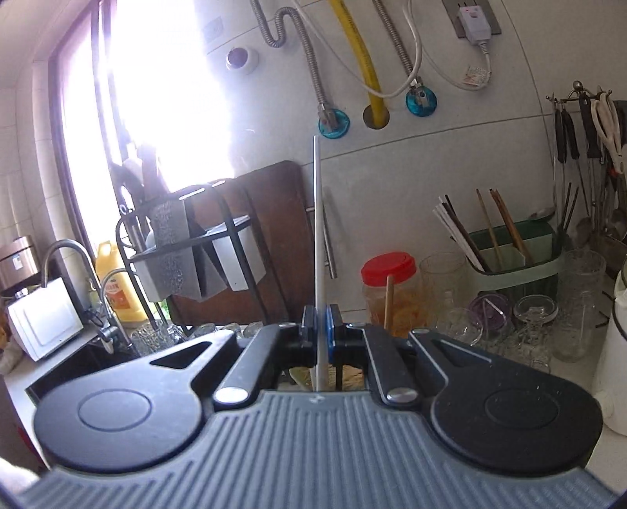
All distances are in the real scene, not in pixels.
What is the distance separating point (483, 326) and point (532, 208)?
26.9 centimetres

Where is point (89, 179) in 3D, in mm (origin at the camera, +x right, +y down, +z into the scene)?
(-952, -251, 917)

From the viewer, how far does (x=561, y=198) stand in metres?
0.341

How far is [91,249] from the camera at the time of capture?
1.018 m

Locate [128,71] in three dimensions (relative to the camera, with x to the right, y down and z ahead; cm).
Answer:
(-59.9, -53.7, 65.6)

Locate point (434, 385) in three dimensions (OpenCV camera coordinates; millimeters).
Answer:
(30, 37, 62)

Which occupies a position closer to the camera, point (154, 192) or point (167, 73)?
point (154, 192)

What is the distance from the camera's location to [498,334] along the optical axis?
0.292 meters

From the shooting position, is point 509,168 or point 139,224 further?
point 139,224

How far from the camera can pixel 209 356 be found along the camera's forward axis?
0.068 m

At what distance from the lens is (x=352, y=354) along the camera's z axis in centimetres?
8.6

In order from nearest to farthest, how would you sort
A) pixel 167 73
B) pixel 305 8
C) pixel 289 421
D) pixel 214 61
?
1. pixel 289 421
2. pixel 305 8
3. pixel 214 61
4. pixel 167 73

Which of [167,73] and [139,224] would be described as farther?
[167,73]

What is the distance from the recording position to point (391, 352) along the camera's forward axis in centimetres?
7.2

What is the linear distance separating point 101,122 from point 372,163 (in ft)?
3.155

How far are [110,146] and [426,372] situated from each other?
1.105 meters

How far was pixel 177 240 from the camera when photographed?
0.439m

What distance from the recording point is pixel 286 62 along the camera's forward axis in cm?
44.6

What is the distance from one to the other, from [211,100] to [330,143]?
27.4 cm

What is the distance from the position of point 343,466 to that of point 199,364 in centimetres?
4.4

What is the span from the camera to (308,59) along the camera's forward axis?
41.2 cm

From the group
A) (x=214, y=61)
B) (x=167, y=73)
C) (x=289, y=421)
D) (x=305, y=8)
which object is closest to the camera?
(x=289, y=421)

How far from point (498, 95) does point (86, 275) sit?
1.633 meters
